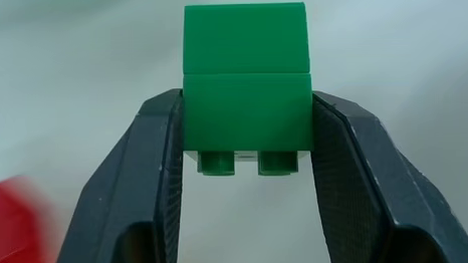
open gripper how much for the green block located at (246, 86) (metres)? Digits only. 0.030
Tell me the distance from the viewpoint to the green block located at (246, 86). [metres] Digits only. 0.093
